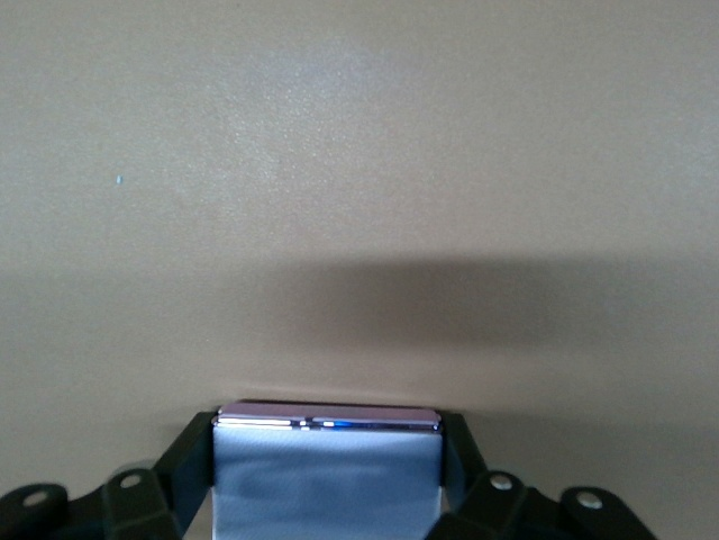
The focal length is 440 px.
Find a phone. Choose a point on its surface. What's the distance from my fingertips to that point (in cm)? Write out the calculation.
Where the fingertips would meet: pixel (333, 430), depth: about 16.4 cm
Phone: pixel (308, 471), depth: about 13.4 cm
Ahead = object depth - fingertip depth = 13.4 - 16.4 = -3.0 cm
Right of the fingertips: about -0.6 cm
Down from the fingertips: about 0.2 cm
Total distance = sqrt(ahead^2 + right^2 + down^2) = sqrt((-3.0)^2 + (-0.6)^2 + 0.2^2) = 3.1 cm
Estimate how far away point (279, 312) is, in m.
0.145
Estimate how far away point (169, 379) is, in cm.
15.0
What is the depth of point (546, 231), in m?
0.139
